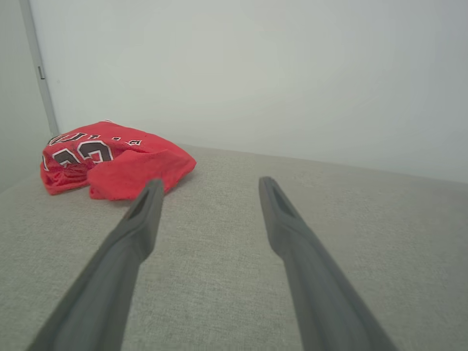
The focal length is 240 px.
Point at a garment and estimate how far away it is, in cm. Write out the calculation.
Location: (109, 156)
Edges: (42, 155), (195, 165)
Size in the image = sqrt((195 - 42)**2 + (165 - 155)**2) = 153 px
Actual size ~ 21.6 cm
Distance = focal length * actual size / size in the image = 240 * 21.6 / 153 = 33.9 cm
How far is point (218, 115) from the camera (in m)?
0.682
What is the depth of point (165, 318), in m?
0.203
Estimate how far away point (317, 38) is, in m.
0.565
